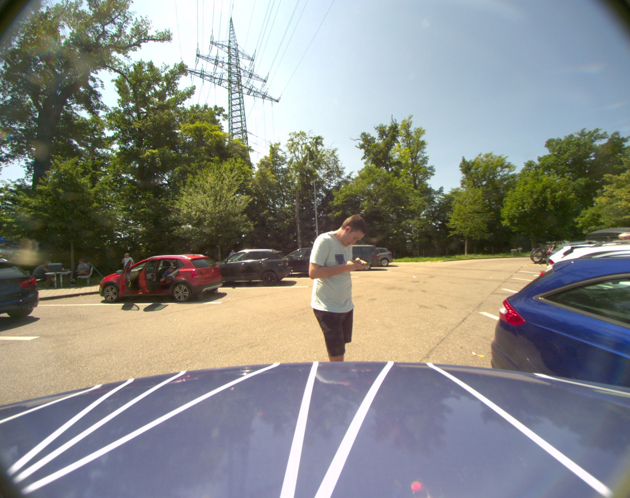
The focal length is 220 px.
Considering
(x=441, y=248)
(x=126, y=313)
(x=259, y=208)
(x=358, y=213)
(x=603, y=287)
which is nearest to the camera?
(x=603, y=287)

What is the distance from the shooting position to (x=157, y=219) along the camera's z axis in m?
19.8

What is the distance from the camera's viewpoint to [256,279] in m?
9.48

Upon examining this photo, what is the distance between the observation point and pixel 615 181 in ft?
46.7

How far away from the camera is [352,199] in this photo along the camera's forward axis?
1253 inches

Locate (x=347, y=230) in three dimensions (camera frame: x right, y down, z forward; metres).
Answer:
(3.78, -2.60, 26.98)

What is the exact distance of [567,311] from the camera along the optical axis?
57.5 inches

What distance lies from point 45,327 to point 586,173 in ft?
251

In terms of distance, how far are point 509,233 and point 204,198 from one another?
148ft

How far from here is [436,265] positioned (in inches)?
700

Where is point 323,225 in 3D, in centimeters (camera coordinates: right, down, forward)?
(86, -329, 2788)

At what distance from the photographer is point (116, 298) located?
7074 mm

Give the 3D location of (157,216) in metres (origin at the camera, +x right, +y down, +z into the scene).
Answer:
(-14.11, -3.08, 19.68)

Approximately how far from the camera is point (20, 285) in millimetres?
5301

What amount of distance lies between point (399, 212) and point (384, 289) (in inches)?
1049

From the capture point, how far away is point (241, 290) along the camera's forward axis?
9.33 meters

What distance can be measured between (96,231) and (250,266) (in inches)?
372

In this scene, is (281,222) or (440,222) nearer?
(281,222)

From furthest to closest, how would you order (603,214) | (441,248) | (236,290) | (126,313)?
(441,248)
(603,214)
(236,290)
(126,313)

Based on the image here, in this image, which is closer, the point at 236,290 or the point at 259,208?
the point at 236,290

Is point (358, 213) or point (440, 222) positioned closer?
point (358, 213)

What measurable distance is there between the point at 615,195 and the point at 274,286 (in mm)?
21745

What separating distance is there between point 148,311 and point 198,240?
1195cm
